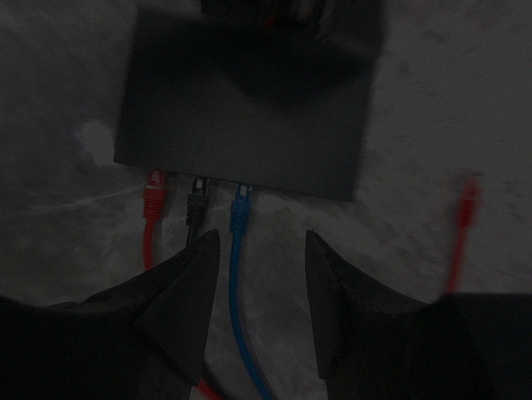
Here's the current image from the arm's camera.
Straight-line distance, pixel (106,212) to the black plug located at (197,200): 6.8cm.
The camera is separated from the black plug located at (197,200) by 21.7cm.
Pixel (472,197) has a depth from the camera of 23.4cm.
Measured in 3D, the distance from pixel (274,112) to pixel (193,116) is 5.2cm.
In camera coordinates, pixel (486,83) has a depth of 25.1cm.
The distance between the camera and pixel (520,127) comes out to 25.4cm.
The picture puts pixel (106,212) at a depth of 22.9cm.
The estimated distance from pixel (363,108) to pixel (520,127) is 13.9cm.
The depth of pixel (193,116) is 20.8cm.
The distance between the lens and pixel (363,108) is 21.7cm.
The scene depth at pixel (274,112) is 21.2cm.
